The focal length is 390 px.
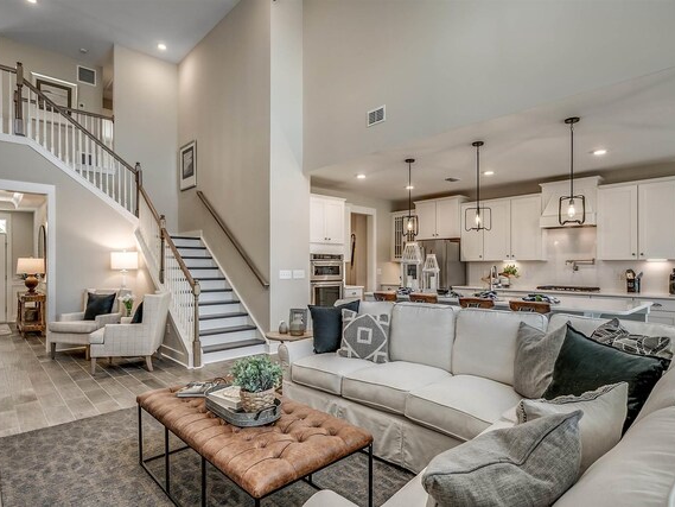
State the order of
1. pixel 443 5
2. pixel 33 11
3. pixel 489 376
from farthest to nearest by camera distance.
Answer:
1. pixel 33 11
2. pixel 443 5
3. pixel 489 376

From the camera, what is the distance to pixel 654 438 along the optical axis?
824 millimetres

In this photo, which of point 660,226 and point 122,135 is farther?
point 122,135

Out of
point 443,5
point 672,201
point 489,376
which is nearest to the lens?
point 489,376

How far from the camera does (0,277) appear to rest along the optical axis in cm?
833

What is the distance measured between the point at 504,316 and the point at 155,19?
745 cm

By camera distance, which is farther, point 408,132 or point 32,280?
point 32,280

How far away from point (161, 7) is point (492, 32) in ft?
18.0

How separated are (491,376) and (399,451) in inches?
31.5

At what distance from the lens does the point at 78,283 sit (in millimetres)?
6274

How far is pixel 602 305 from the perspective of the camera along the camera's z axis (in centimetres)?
403

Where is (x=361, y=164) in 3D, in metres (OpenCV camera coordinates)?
(0.34, -1.30, 5.64)

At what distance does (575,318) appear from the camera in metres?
2.49

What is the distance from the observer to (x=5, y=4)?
6.34m

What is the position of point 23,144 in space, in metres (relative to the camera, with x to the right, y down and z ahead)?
(-4.81, -1.67, 5.77)

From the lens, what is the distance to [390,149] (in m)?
4.89

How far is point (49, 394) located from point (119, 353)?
831 millimetres

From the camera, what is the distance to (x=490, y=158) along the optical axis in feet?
17.7

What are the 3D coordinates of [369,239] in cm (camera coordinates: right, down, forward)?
(71, -32, 862)

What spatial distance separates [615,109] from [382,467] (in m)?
3.83

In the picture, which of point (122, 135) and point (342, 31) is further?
point (122, 135)

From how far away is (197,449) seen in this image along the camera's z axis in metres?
1.81

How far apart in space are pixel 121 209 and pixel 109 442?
16.1 feet
